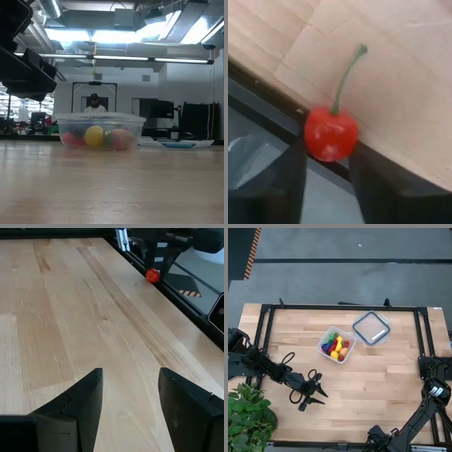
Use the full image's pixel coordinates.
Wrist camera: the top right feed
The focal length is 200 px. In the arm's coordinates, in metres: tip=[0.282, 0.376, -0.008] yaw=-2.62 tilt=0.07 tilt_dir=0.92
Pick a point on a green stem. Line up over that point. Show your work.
Green stem: pixel (360, 52)
Where the gripper would land: (330, 145)
Gap right in the picture ~ 0.012 m
Gap up in the picture ~ 0.049 m
Picture right, in the arm's axes = (cos(yaw), sin(yaw)) = (cos(-2.62), sin(-2.62)) = (-0.867, -0.498)
Picture up, in the arm's axes = (-sin(yaw), cos(yaw)) = (0.498, -0.867)
Move = gap right * picture right + gap up * picture up = 0.012 * (-0.867, -0.498) + 0.049 * (0.498, -0.867) = (0.014, -0.048) m
New position = tip + move = (0.282, 0.376) + (0.014, -0.048) = (0.296, 0.328) m
Length of the move = sqrt(0.014**2 + (-0.048)**2) = 0.050 m
Lined up before the move (within 0.02 m)? 0.050 >= 0.02, so no
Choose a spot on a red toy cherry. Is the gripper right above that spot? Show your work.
Red toy cherry: pixel (330, 132)
Where the gripper would land: (330, 145)
Gap right in the picture ~ -0.001 m
Gap up in the picture ~ 0.014 m
Picture right, in the arm's axes = (cos(yaw), sin(yaw)) = (cos(-2.62), sin(-2.62)) = (-0.867, -0.498)
Picture up, in the arm's axes = (-sin(yaw), cos(yaw)) = (0.498, -0.867)
Move = gap right * picture right + gap up * picture up = -0.001 * (-0.867, -0.498) + 0.014 * (0.498, -0.867) = (0.008, -0.012) m
New position = tip + move = (0.282, 0.376) + (0.008, -0.012) = (0.290, 0.364) m
Length of the move = sqrt(0.008**2 + (-0.012)**2) = 0.014 m
Lined up (within 0.02 m)? 0.014 < 0.02, so yes
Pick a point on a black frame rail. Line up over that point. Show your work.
Black frame rail: pixel (232, 87)
Where the gripper would land: (330, 145)
Gap right in the picture ~ -0.052 m
Gap up in the picture ~ 0.031 m
Picture right, in the arm's axes = (cos(yaw), sin(yaw)) = (cos(-2.62), sin(-2.62)) = (-0.867, -0.498)
Picture up, in the arm's axes = (-sin(yaw), cos(yaw)) = (0.498, -0.867)
Move = gap right * picture right + gap up * picture up = -0.052 * (-0.867, -0.498) + 0.031 * (0.498, -0.867) = (0.061, -0.001) m
New position = tip + move = (0.282, 0.376) + (0.061, -0.001) = (0.343, 0.375) m
Length of the move = sqrt(0.061**2 + (-0.001)**2) = 0.061 m
Lined up before the move (within 0.02 m)? 0.061 >= 0.02, so no
